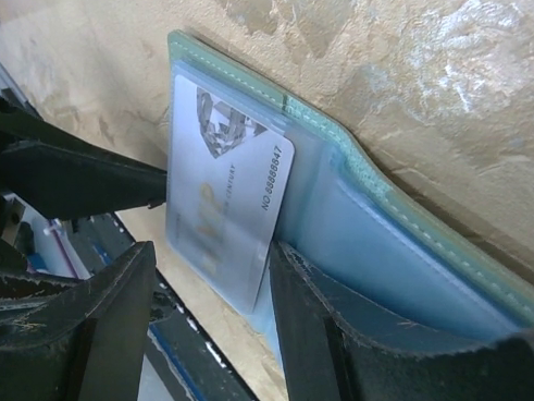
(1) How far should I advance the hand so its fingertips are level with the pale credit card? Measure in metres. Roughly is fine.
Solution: 0.02 m
